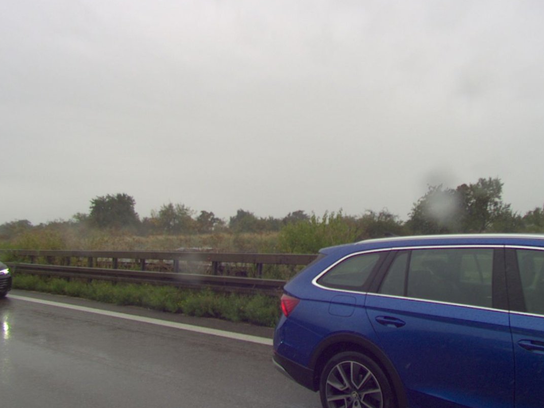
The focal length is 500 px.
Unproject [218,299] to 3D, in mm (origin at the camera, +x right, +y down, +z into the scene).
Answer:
(-1040, 1811, 9824)

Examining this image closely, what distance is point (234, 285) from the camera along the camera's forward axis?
378 inches

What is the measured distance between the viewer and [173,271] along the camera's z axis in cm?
1266

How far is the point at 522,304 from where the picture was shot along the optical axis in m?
3.45

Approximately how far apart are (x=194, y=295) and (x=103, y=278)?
3.66 meters

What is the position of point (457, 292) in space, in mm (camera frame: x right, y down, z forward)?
(1217, 561, 3255)

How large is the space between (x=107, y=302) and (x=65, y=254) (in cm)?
360

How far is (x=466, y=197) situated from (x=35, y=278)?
217 ft

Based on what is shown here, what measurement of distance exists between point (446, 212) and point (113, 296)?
66628mm

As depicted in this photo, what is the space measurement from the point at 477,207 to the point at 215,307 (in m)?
65.2

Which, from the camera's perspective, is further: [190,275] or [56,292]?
[56,292]

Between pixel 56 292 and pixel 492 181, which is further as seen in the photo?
pixel 492 181

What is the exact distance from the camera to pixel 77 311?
35.3 feet

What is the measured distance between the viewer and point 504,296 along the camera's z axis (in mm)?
3483

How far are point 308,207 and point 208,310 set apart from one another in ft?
9.91

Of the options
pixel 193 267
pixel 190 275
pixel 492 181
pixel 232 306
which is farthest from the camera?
pixel 492 181

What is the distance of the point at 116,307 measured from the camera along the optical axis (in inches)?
464

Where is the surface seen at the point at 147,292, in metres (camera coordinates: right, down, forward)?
(-2.72, 1.89, 11.08)

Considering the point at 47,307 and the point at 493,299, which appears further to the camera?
the point at 47,307

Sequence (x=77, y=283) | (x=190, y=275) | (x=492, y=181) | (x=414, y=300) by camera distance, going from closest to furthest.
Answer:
(x=414, y=300), (x=190, y=275), (x=77, y=283), (x=492, y=181)

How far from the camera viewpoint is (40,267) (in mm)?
15365

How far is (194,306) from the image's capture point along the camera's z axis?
9.69 metres

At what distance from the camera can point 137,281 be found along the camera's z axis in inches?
463
